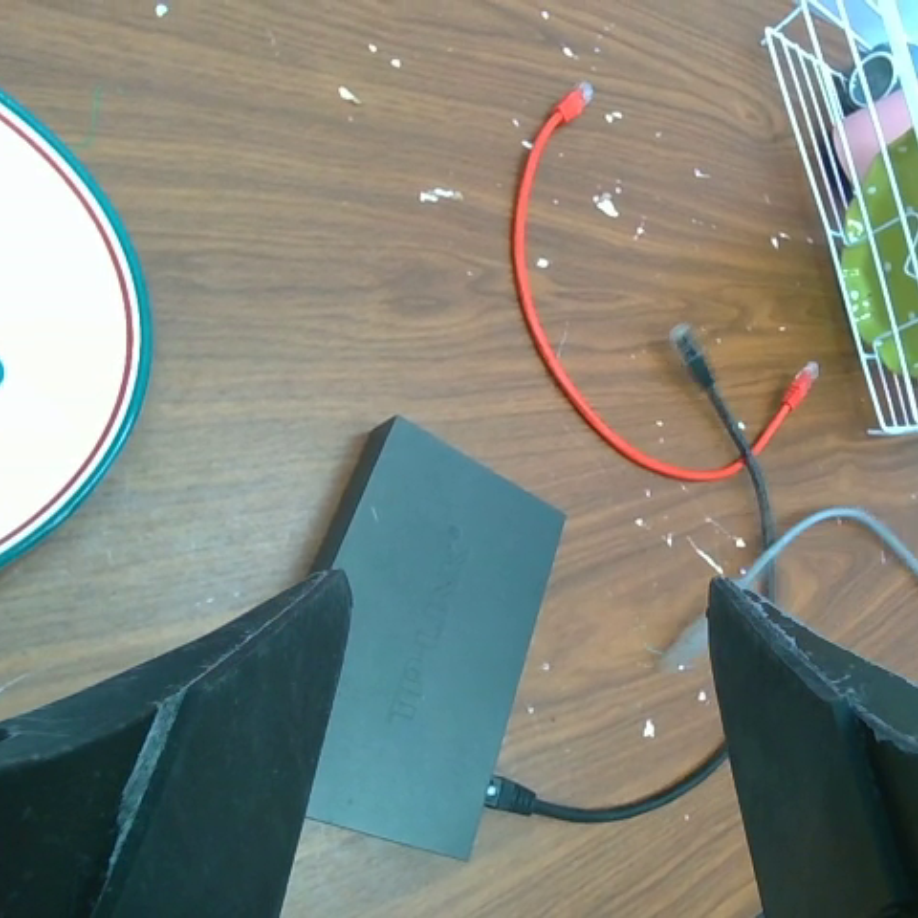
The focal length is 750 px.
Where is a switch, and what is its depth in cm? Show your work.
Location: (442, 670)
Edges: (358, 831), (466, 456)
Apparent size = √((466 − 358)² + (831 − 456)²) = 390 px
True size ≈ 15.7 cm
Distance = focal length × true size / apparent size = 750 × 15.7 / 390 = 30.2 cm
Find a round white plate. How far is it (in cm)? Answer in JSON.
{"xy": [39, 345], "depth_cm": 25.5}
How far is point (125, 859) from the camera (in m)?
0.07
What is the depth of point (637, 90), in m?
0.53
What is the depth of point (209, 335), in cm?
30.4
